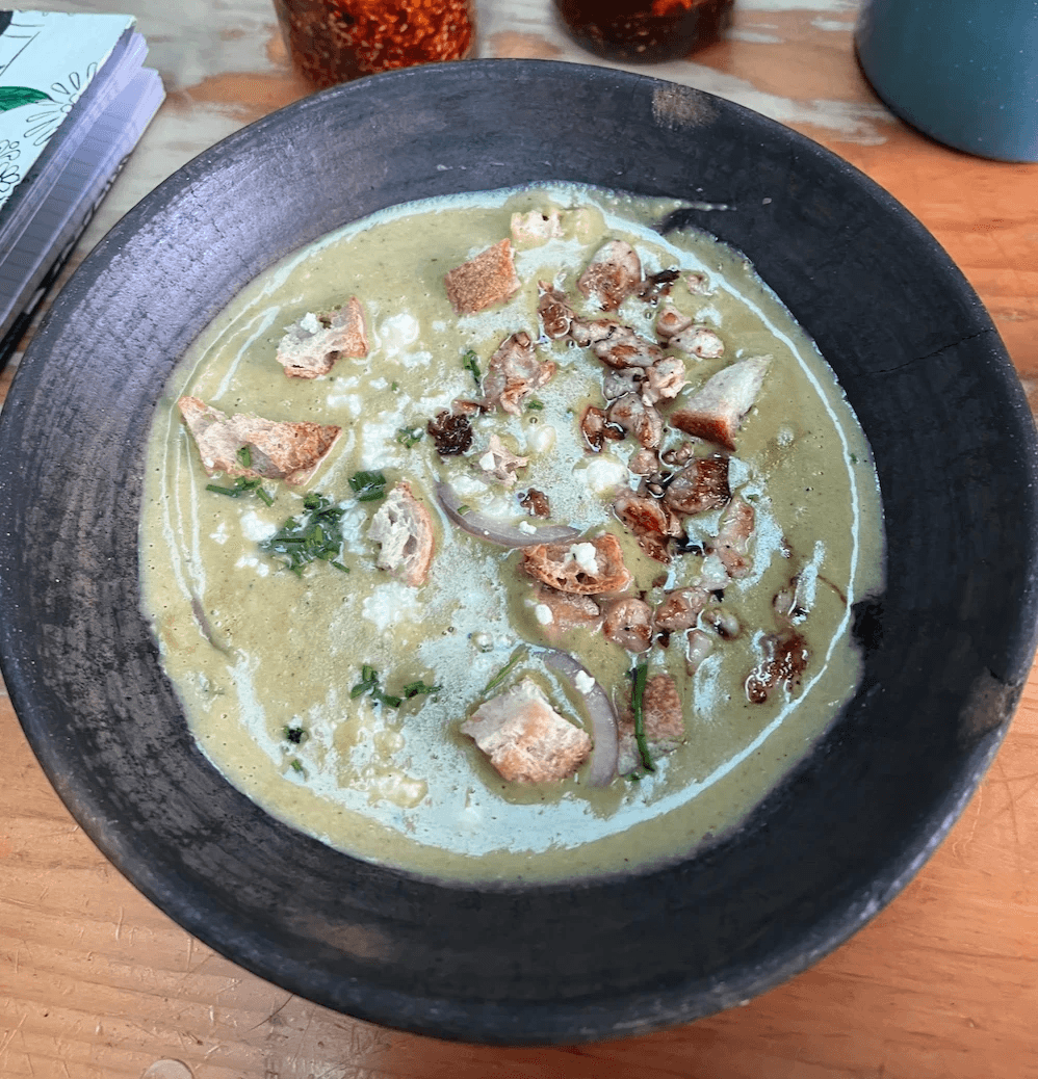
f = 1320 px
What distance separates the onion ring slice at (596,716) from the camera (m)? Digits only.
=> 0.296
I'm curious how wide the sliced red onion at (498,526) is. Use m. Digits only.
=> 0.005
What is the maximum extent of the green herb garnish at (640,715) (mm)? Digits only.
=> 24
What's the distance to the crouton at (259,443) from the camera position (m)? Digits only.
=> 0.312
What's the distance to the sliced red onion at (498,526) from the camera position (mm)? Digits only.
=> 313
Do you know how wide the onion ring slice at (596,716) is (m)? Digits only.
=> 0.006
